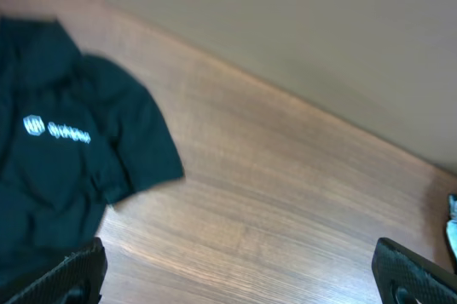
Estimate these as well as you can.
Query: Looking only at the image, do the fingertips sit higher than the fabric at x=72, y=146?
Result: no
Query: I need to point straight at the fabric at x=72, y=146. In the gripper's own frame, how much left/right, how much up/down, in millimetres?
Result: 250 mm left / 95 mm down
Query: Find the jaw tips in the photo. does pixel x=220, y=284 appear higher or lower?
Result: lower
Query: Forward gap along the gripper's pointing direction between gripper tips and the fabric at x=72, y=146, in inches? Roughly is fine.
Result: 12 in
